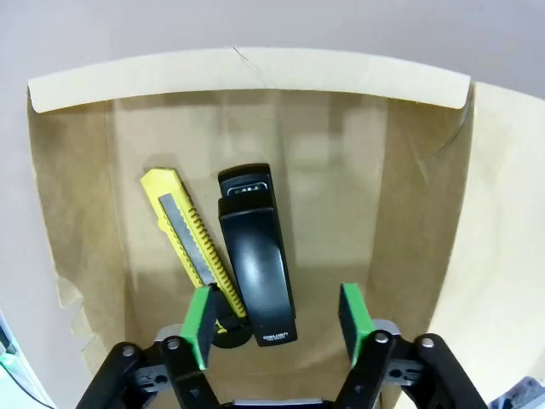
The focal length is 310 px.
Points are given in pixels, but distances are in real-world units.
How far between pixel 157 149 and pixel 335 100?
0.379 feet

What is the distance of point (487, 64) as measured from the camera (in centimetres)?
17.8

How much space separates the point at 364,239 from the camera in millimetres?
214

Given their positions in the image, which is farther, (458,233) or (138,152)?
(138,152)

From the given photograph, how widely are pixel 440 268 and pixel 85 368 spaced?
320 mm

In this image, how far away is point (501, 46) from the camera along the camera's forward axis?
0.566 feet

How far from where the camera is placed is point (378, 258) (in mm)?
207

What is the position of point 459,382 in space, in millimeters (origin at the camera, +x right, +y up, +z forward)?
(58, -53, 73)

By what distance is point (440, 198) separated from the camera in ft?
0.431

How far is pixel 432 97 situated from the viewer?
0.345 feet

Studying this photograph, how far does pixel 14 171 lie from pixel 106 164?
0.095 metres

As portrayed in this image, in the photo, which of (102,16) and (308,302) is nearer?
(102,16)

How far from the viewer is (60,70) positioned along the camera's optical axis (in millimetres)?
159

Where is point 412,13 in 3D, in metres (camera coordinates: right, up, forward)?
(0.096, 0.136, 0.165)

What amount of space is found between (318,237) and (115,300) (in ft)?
0.473

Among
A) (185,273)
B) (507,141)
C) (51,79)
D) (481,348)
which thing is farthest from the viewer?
(185,273)

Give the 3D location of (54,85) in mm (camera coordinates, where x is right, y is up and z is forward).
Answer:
(-83, 48, 90)

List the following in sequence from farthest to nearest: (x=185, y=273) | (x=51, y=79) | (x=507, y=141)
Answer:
(x=185, y=273)
(x=507, y=141)
(x=51, y=79)

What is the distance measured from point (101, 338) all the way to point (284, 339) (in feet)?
0.394

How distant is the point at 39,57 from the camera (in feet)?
0.503

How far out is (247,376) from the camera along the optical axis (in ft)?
0.806

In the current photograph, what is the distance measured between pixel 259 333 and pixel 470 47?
25.8 centimetres

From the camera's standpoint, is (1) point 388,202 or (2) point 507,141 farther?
(1) point 388,202
